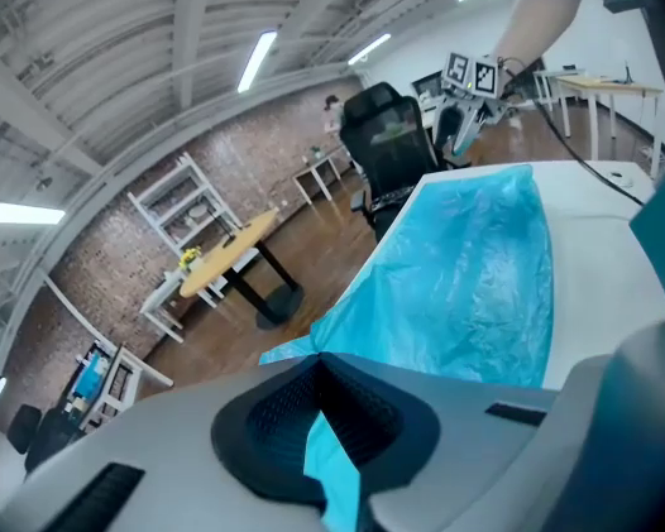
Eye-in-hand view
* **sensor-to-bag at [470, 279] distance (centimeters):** 24
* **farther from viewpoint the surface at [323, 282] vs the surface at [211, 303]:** surface at [211, 303]
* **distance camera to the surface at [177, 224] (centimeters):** 253
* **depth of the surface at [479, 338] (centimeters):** 18
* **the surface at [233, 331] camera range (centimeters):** 184
